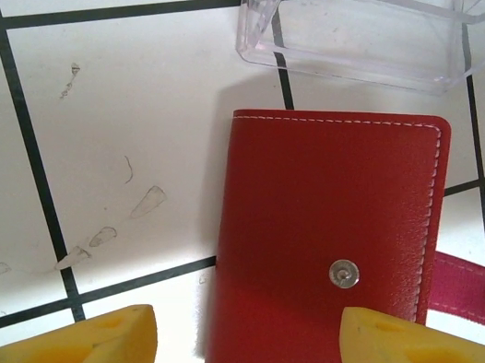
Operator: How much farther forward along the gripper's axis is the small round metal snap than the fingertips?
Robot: 0.9 inches.
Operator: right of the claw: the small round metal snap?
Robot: Yep.
